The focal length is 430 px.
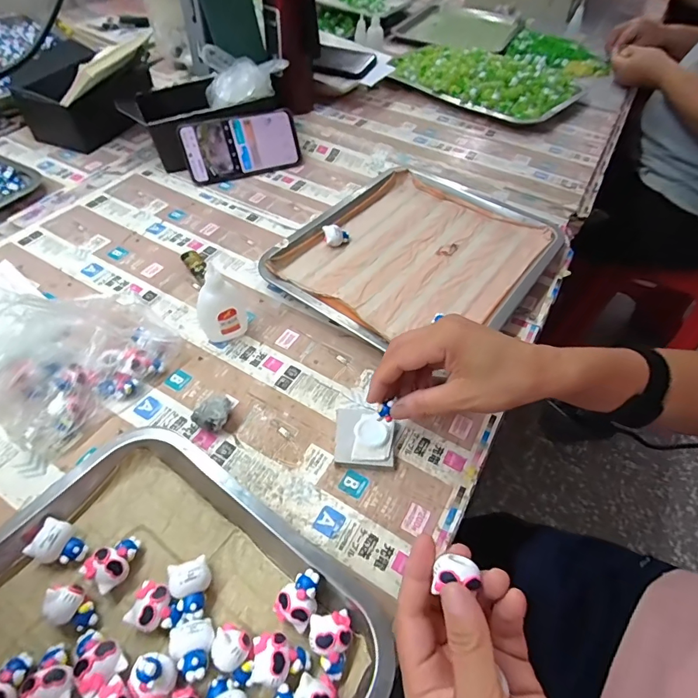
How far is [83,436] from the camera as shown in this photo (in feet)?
1.195

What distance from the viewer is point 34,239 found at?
1.698ft

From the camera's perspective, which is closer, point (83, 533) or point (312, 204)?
point (83, 533)

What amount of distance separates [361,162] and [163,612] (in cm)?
60.0

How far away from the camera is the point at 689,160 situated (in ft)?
2.521

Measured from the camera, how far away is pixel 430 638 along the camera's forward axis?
0.786ft

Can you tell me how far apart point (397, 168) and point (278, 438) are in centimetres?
43.3

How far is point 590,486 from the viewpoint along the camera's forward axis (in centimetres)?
105.8

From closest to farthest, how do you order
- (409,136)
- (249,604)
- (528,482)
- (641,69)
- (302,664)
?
(302,664) < (249,604) < (409,136) < (641,69) < (528,482)

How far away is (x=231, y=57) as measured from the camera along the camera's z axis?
626mm

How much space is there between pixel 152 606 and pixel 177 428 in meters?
0.143

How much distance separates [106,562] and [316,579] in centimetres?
13.8

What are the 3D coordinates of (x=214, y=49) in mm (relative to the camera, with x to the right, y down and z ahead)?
(-192, -428, 618)

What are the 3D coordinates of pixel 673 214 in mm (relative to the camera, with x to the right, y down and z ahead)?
(614, -255, 819)

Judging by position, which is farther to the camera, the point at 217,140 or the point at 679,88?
the point at 679,88

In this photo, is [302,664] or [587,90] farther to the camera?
[587,90]

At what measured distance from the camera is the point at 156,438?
34.1 centimetres

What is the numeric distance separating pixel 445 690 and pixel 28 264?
0.562m

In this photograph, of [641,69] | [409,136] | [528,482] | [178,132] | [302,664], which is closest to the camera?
[302,664]

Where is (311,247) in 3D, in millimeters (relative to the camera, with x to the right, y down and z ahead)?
(-46, -124, 524)

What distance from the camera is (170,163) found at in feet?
1.988

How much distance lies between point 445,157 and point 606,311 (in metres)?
1.004

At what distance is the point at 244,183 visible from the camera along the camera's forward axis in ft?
2.033
